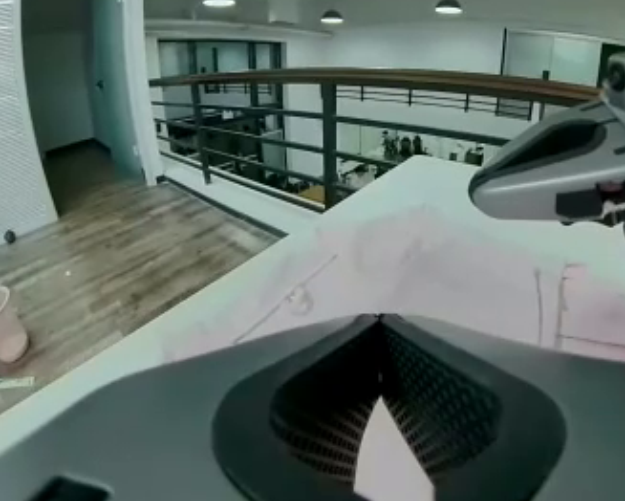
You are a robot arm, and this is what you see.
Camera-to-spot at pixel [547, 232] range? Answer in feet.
1
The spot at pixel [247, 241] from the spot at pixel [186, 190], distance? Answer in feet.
4
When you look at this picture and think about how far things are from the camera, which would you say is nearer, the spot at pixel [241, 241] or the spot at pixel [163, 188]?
spot at pixel [241, 241]
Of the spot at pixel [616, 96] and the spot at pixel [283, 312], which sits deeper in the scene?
spot at pixel [283, 312]
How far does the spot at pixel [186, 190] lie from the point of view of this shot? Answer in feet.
8
